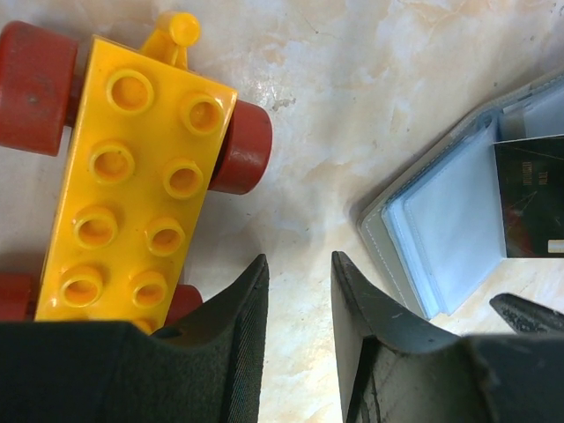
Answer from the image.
Find the depth of the spot at pixel column 510, row 299.
(1) 24.3 cm
(2) 15.2 cm
(3) 9.5 cm
(4) 6.0 cm
2
What's the range from the camera to the spot at pixel column 508, row 200?
(1) 12.2 cm
(2) 18.0 cm
2
Need depth of the spot at pixel column 524, row 243 from the camera.
(1) 19.4 cm
(2) 41.4 cm
1
